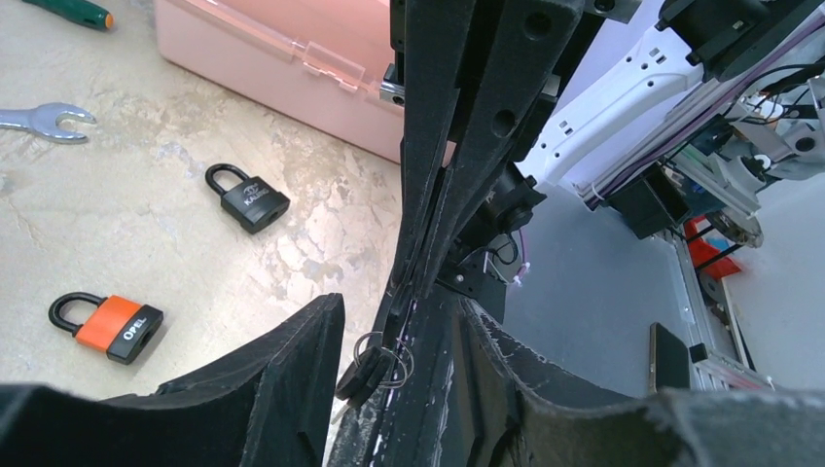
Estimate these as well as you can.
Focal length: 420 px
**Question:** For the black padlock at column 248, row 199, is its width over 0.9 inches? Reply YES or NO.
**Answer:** YES

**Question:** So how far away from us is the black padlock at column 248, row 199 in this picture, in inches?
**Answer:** roughly 17.3 inches

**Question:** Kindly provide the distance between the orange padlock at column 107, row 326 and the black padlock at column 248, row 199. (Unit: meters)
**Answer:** roughly 0.172 meters

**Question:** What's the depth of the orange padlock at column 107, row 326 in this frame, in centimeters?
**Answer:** roughly 32.2 centimeters

